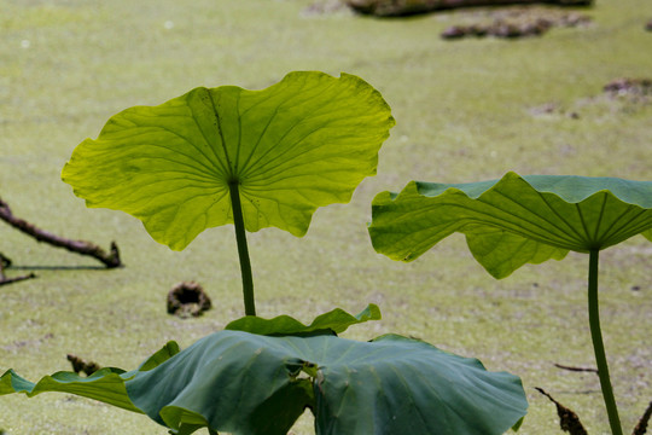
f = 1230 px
The camera sees the water plant fragment at (236,151) at a depth of 1.67 m.
From the lens, the spot at (231,122) is about 1.63 m away.
The range from the camera to the green stem at (243,249) is 1.68 m.
The spot at (228,163) lies at roughly 1.68 m from the camera.
The spot at (184,227) lies at roughly 1.86 m from the camera.
The distance between the lens and the spot at (402,222) is 1.72 m.
The actual distance between the water plant fragment at (236,151) and the spot at (184,227) is close to 0.24 m.
